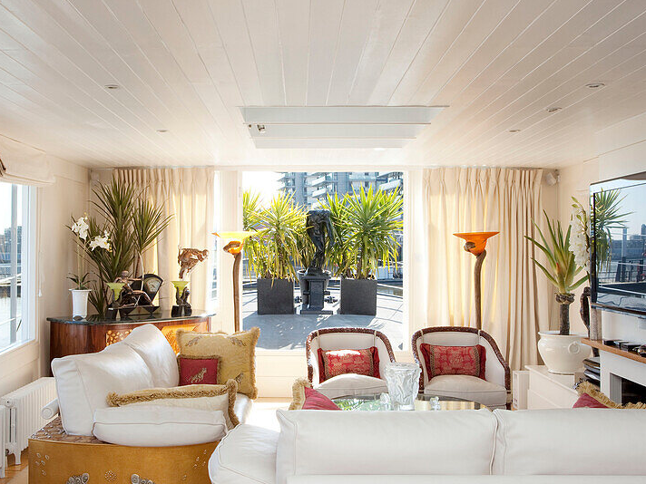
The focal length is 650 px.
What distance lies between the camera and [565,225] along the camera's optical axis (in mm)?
6755

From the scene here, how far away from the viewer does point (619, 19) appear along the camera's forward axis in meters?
2.44

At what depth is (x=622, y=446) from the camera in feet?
6.68

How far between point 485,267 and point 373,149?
233 cm

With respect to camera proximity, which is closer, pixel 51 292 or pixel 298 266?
pixel 51 292

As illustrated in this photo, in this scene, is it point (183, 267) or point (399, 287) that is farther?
point (399, 287)

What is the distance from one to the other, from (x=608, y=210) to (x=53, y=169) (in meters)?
4.54

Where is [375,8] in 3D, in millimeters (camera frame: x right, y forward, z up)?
(181, 2305, 820)

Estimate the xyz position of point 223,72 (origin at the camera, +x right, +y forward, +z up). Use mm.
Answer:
(-474, 3081, 807)

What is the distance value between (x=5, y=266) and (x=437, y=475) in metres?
4.12

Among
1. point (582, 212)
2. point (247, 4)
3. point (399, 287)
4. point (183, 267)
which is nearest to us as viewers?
point (247, 4)

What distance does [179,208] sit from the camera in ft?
21.9

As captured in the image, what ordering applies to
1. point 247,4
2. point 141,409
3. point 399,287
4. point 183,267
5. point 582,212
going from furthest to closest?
point 399,287 → point 183,267 → point 582,212 → point 141,409 → point 247,4

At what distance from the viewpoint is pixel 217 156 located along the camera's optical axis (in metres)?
5.93

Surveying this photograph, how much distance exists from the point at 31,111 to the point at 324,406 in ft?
8.13

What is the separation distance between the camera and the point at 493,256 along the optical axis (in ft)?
22.4

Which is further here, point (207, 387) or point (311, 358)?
point (311, 358)

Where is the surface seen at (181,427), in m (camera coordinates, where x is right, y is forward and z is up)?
(-0.64, 2.89, -0.84)

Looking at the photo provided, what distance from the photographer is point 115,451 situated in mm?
2888

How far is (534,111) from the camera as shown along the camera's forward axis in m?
4.03

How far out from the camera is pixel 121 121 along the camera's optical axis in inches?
165

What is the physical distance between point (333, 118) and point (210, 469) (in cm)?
238

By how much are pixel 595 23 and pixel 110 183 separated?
530 cm
